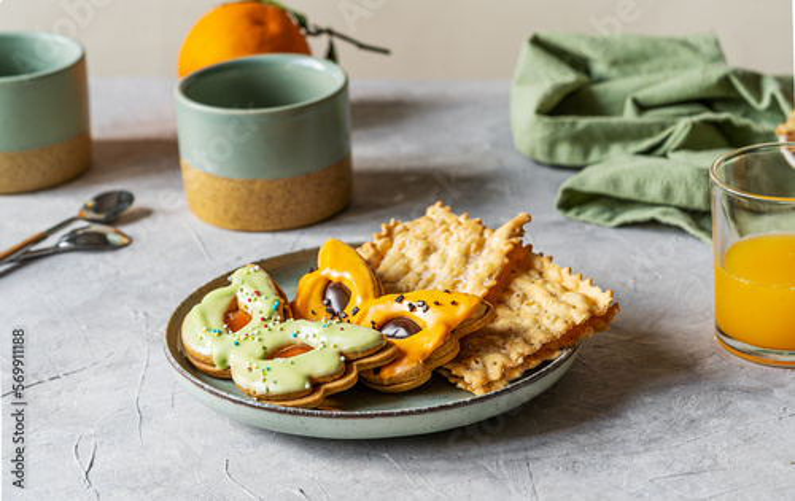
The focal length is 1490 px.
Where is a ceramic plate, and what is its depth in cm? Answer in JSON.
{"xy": [360, 398], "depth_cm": 68.4}
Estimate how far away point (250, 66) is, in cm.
91.5
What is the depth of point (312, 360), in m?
0.667
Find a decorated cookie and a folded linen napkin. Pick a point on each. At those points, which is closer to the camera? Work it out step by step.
Decorated cookie: at (277, 344), depth ≈ 68.4 cm
Folded linen napkin: at (638, 123), depth ≈ 93.0 cm
Comparison: 68.4 < 93.0
Answer: decorated cookie
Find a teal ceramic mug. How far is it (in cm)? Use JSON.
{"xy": [266, 142], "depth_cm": 85.3}
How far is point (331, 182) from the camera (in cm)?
88.5
